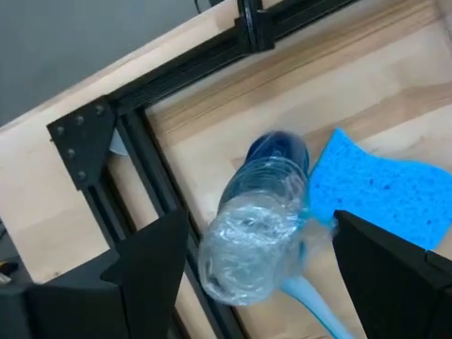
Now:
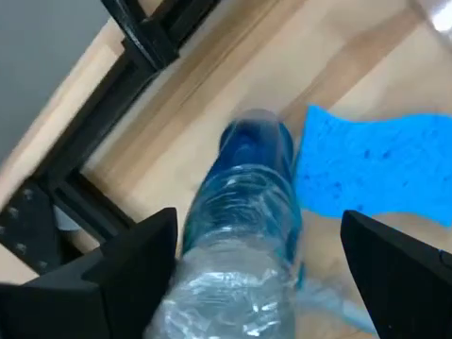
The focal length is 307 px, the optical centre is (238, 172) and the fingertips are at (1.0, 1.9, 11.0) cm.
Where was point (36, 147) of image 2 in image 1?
[118, 76]
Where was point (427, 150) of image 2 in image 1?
[421, 194]
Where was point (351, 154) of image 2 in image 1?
[359, 178]
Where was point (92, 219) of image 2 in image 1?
[140, 150]
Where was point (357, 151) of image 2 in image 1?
[364, 177]
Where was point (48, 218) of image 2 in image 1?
[106, 135]
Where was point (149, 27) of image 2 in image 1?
[262, 16]
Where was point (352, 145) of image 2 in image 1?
[361, 171]
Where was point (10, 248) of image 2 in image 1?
[60, 150]
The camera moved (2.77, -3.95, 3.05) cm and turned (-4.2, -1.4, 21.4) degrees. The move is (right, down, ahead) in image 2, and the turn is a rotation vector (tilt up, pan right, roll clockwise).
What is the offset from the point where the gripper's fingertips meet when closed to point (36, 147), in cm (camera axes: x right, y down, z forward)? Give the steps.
In image 1: (118, 76)
Lens distortion: small
Corrected for the turn = (118, 76) rotated by (4.2, 1.4, -21.4) degrees = (93, 103)
Parallax in x = 93 - 36 = 57 px
Pixels from centre = 93 - 238 = -145 px
Depth = (focal length * move right - pixels from centre * move ahead) / parallax = (307 * 2.77 - (-145) * 3.05) / 57 = (850.39 - (-442.25)) / 57 = 1292.64 / 57 = 22.7 cm
Right of the camera: about -15.2 cm
Down from the camera: about -1.8 cm
Offset = (right, down, depth) - fingertips = (-15.2, -1.8, 22.7) - (1.0, 1.9, 11.0) = (-16.2, -3.7, 11.7) cm
Would the fingertips close on that exact spot? no
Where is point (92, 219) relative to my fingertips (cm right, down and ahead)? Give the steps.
In image 1: (140, 150)
Lens distortion: small
Corrected for the turn = (140, 150) rotated by (4.2, 1.4, -21.4) degrees = (142, 164)
Parallax in y = 164 - 219 = -55 px
Pixels from centre = 164 - 172 = -8 px
Depth = (focal length * move down - pixels from centre * move ahead) / parallax = (307 * (-3.95) - (-8) * 3.05) / (-55) = (-1212.65 - (-24.4)) / (-55) = -1188.25 / (-55) = 21.6 cm
Right of the camera = (x - centre x) * depth / focal length = (92 - 238) * 21.6 / 307 = -10.3 cm
Down from the camera = (y - centre y) * depth / focal length = (219 - 172) * 21.6 / 307 = 3.3 cm
Offset = (right, down, depth) - fingertips = (-10.3, 3.3, 21.6) - (1.0, 1.9, 11.0) = (-11.3, 1.4, 10.6) cm
Would the fingertips close on that exact spot? no
